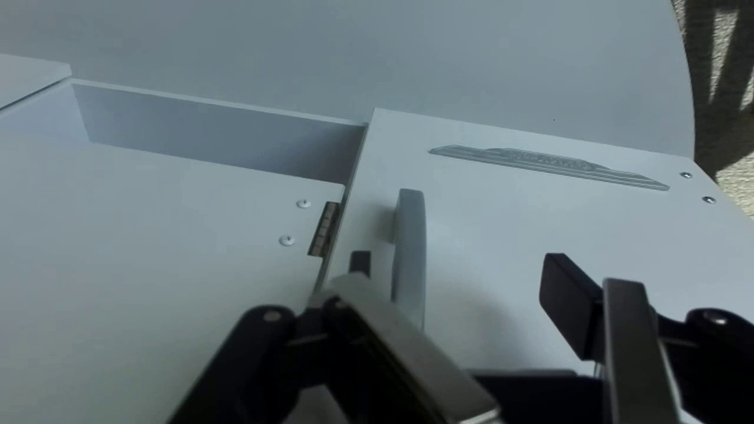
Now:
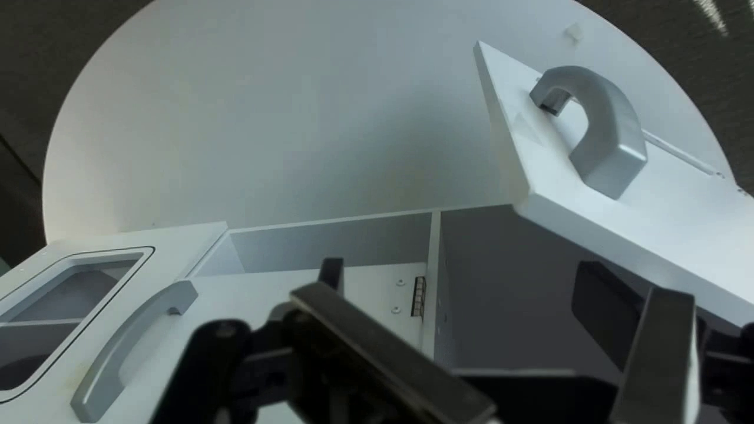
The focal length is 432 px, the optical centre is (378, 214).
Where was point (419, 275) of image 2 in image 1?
[331, 200]
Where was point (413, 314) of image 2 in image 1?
[312, 253]
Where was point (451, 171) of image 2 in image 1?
[399, 84]
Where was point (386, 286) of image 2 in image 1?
[283, 205]
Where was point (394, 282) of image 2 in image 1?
[295, 201]
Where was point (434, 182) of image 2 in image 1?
[375, 93]
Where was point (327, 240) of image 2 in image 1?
[217, 128]
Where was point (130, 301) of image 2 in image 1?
out of view
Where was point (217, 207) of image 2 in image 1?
[68, 44]
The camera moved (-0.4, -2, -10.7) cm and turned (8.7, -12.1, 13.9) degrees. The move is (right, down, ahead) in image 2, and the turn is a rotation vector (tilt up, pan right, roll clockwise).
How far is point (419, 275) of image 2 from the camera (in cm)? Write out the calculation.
Match in image 1: (331, 200)
Lens distortion: small
With the camera's turn undone = (331, 200) rotated by (-8.7, 12.1, -13.9) degrees = (428, 266)
Disparity in x = 428 − 419 = 9 px, too small to triangulate
Depth ≈ 34.4 cm
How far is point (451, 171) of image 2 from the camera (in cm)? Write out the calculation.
Match in image 1: (399, 84)
Lens distortion: small
With the camera's turn undone = (399, 84) rotated by (-8.7, 12.1, -13.9) degrees = (465, 138)
Disparity in y = 138 − 171 = -33 px
Pixels from centre = 138 − 214 = -76 px
Depth = (focal length × move down − pixels from centre × move ahead) ÷ disparity = (432 × (-2) − (-76) × (-10.7)) ÷ (-33) = (-864 − 813.2) ÷ (-33) = -1677.2 ÷ (-33) = 50.8 cm
